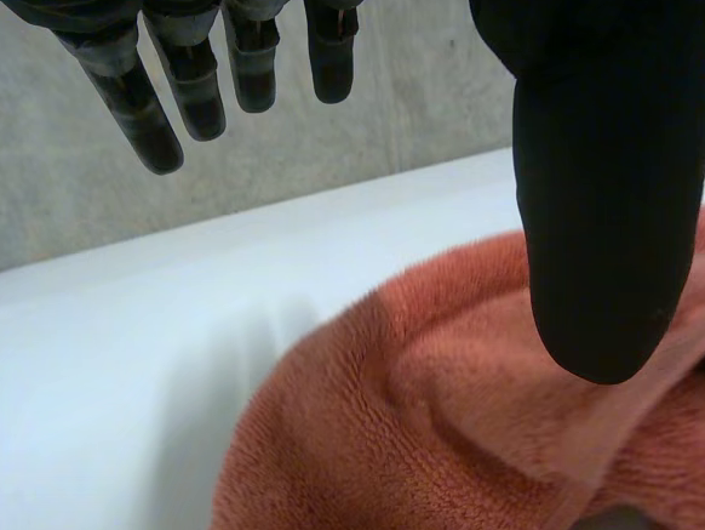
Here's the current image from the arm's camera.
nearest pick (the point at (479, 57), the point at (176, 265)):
the point at (176, 265)
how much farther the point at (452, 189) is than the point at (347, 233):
3.2 in
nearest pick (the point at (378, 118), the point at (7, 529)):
the point at (7, 529)
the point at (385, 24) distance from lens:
23.8 in
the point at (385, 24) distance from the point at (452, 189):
9.3 in
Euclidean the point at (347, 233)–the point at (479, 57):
14.1 in
